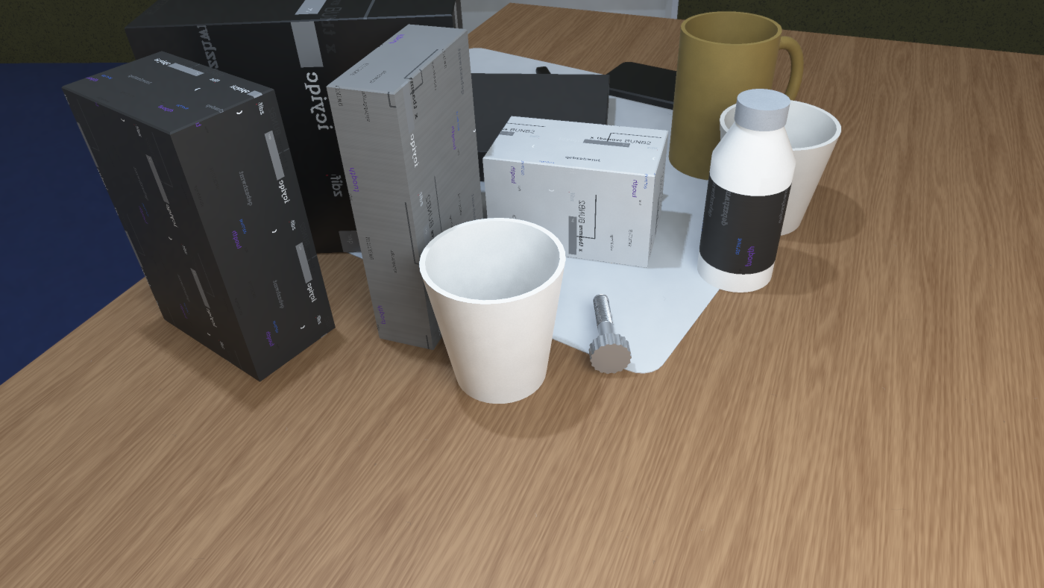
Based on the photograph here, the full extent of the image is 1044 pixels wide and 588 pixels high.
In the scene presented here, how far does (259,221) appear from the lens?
1.319 feet

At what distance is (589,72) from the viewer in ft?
2.596

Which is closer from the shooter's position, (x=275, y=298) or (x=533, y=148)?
(x=275, y=298)

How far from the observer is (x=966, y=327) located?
0.459 meters

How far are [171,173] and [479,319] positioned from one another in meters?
0.168

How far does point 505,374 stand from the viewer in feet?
1.330

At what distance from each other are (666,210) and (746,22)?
6.52 inches

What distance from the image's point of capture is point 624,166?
48.3 cm

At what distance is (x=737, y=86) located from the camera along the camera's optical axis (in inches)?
21.89

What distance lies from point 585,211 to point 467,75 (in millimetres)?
125

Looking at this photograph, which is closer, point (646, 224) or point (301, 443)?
point (301, 443)

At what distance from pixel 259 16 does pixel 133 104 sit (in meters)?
0.112

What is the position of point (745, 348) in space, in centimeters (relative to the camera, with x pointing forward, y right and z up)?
(45.2, 13.6, -3.3)

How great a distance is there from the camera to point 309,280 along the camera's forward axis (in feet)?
1.469

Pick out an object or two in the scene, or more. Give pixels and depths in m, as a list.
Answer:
- cup (500, 330): 0.378 m
- bottle (747, 195): 0.448 m

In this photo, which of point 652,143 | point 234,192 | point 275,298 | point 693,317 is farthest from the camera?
point 652,143

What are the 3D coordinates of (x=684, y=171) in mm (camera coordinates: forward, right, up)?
(616, 135, 101)

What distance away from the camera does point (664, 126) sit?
68.6 cm
